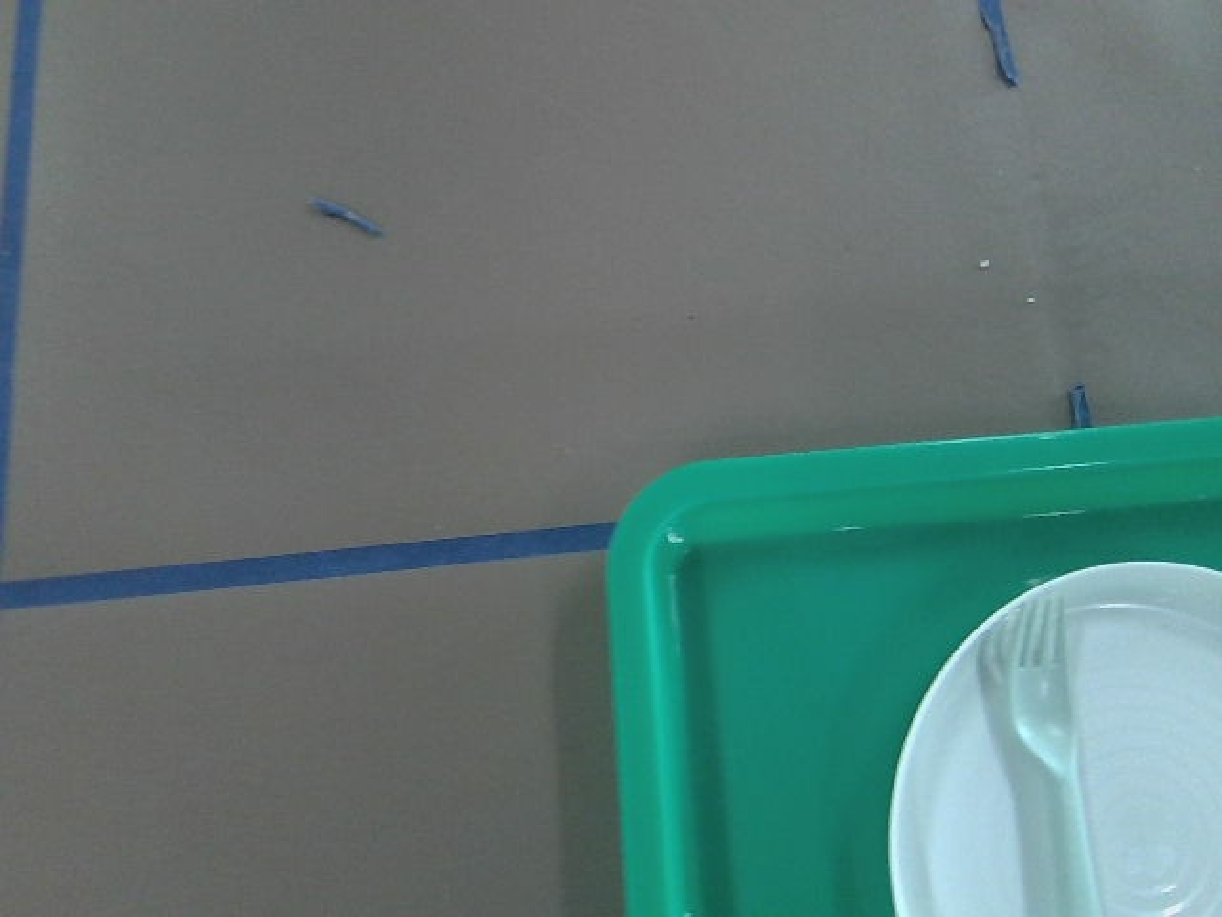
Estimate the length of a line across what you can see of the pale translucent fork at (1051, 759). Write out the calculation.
Real size ≈ 2.1 cm
Opposite edges: (1007, 765), (1077, 756)
Size in the image = √((1077 - 1007)² + (765 - 756)²) = 71 px
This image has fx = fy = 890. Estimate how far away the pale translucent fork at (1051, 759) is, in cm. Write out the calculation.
Depth = focal length · real size / size in the image = 890 · 2.1 / 71 = 26.3 cm
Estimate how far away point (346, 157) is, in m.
0.328
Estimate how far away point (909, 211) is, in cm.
32.9
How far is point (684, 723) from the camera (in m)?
0.281
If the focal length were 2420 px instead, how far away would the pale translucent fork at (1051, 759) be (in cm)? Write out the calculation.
Depth = focal length · real size / size in the image = 2420 · 2.1 / 71 = 71.6 cm
